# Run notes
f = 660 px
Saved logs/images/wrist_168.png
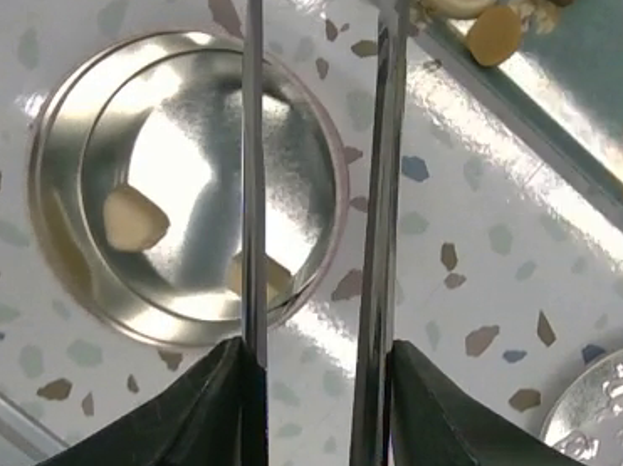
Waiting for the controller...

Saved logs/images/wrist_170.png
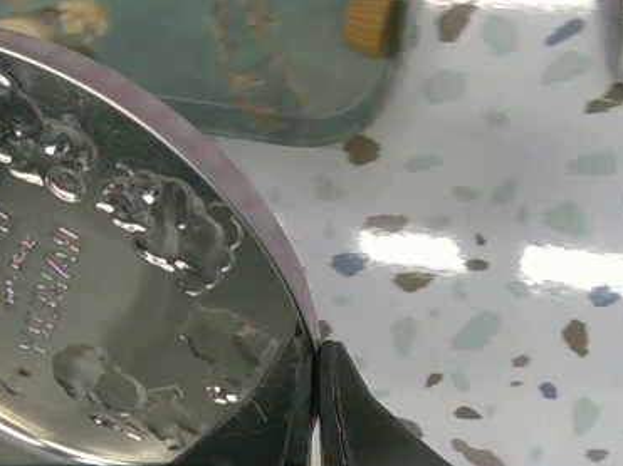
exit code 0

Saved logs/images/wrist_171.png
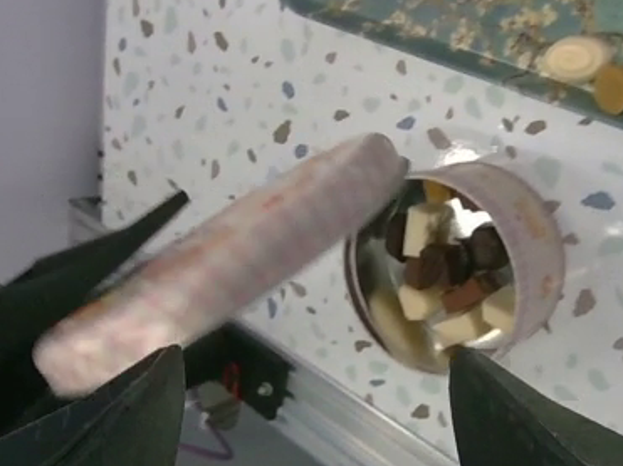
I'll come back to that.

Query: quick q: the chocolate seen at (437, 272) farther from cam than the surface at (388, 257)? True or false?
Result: false
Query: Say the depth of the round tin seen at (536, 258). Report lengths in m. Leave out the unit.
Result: 0.393
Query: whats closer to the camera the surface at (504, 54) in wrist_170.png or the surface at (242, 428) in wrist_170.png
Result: surface at (242, 428) in wrist_170.png
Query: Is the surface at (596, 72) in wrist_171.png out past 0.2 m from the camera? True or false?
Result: true
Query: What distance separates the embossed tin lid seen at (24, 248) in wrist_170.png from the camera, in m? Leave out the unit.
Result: 0.154
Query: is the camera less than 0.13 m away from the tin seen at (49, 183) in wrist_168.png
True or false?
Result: false
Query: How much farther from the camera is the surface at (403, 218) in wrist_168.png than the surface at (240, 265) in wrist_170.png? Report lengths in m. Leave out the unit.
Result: 0.192
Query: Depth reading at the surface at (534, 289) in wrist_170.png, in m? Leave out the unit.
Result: 0.307
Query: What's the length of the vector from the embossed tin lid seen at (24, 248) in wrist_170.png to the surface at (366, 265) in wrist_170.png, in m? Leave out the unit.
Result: 0.194
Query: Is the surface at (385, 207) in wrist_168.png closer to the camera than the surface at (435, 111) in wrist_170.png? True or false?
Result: true
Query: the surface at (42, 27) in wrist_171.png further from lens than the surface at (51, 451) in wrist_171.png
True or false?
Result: true
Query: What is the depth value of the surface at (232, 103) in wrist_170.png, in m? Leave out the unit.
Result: 0.315
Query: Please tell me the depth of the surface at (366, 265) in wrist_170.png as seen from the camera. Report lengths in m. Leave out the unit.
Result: 0.324
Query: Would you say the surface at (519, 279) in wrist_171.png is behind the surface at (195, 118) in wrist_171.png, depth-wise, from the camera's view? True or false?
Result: false
